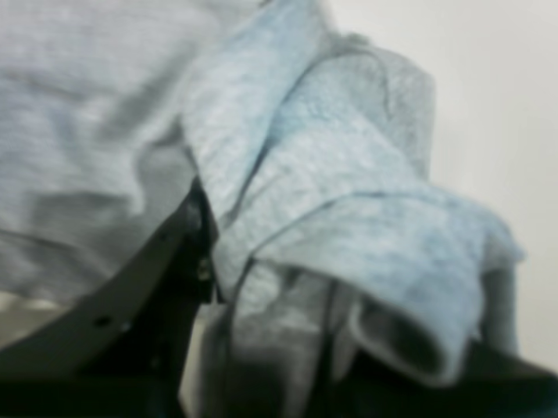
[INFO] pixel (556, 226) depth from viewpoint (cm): 27
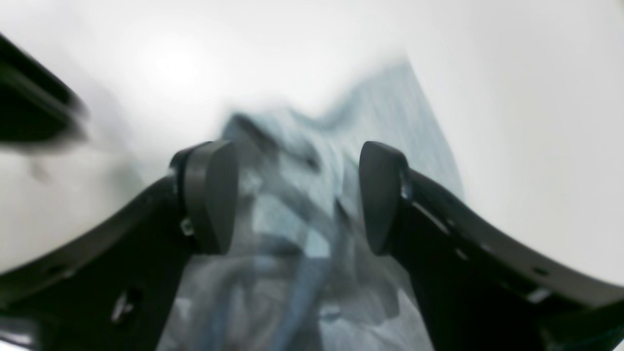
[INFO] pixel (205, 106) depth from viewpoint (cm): 20
